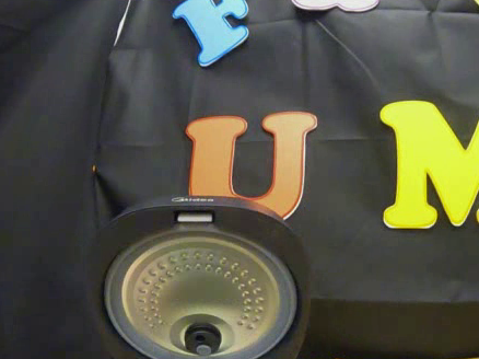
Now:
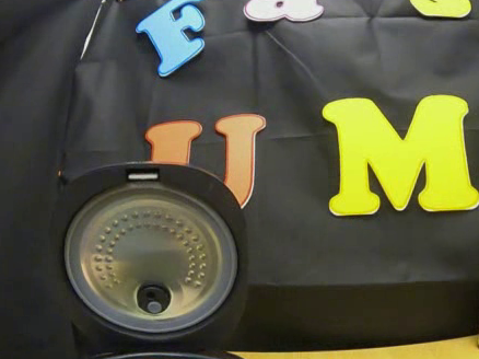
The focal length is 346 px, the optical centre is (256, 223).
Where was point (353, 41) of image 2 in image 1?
[412, 36]
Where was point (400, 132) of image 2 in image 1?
[463, 142]
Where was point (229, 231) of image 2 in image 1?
[286, 270]
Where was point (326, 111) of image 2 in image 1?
[384, 113]
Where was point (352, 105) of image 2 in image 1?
[412, 109]
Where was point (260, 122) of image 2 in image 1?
[311, 121]
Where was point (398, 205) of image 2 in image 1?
[456, 220]
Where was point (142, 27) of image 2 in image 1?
[179, 13]
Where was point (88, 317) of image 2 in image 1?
[129, 354]
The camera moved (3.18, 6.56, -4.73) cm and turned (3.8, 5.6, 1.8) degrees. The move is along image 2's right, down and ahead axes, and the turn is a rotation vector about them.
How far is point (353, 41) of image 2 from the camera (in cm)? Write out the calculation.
In image 1: (412, 36)
Lens distortion: too large to triangulate
Depth by eye ~ 71.6 cm
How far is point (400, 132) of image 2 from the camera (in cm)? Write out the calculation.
In image 1: (463, 142)
Lens distortion: too large to triangulate
Depth by eye ~ 67.9 cm
